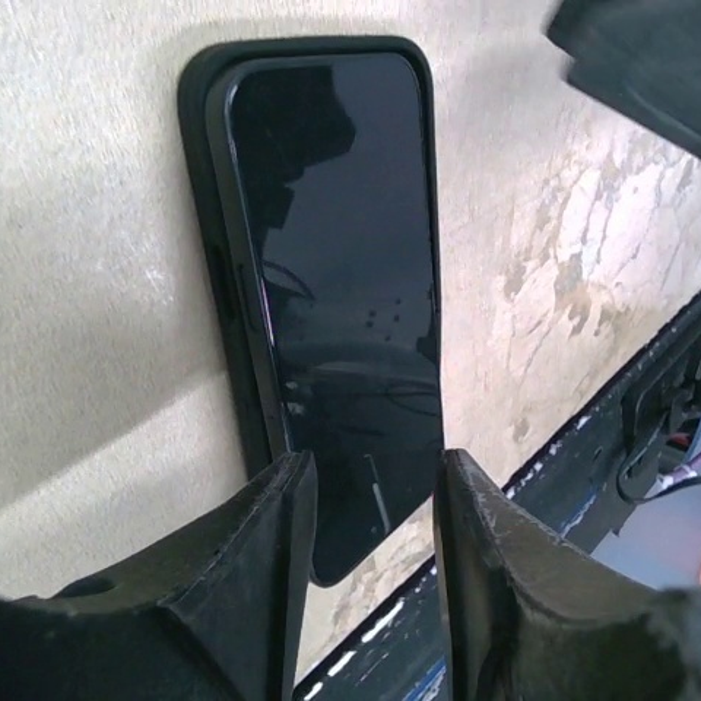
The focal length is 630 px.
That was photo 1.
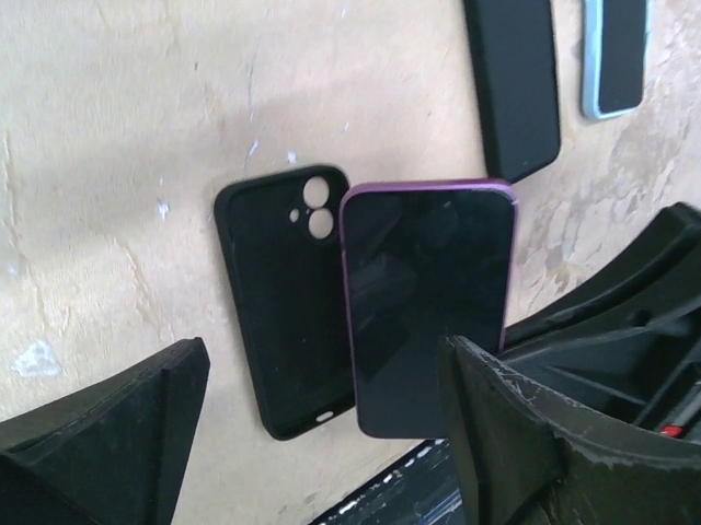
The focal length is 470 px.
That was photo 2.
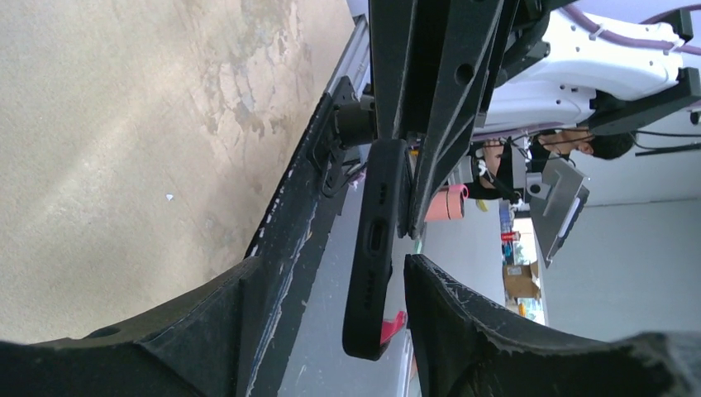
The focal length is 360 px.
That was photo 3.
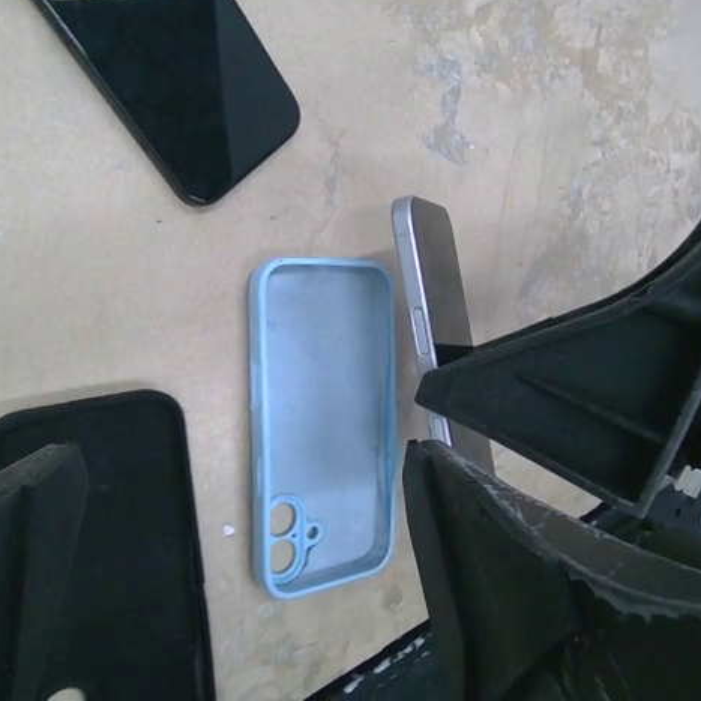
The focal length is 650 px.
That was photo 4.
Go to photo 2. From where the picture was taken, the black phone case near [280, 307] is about 25.8 centimeters away.
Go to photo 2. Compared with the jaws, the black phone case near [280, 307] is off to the left.
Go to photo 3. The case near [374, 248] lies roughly 3.5 centimeters from the fingertips.
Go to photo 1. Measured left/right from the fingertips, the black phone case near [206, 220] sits 4.1 centimeters left.
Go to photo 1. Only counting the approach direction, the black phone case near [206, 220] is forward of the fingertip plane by 4.4 centimeters.
